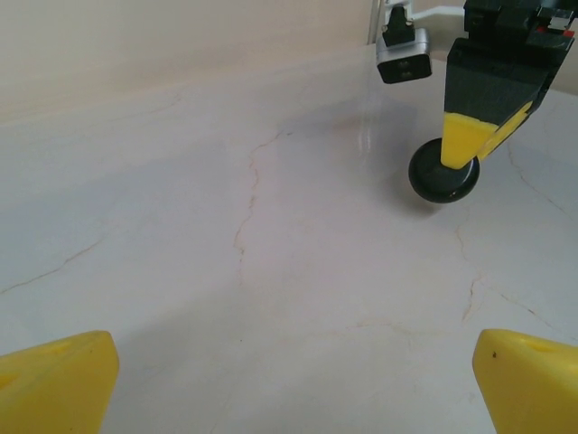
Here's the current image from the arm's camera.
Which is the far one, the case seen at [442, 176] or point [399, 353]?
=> the case seen at [442, 176]
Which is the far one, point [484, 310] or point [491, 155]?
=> point [491, 155]
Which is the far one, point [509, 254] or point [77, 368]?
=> point [509, 254]
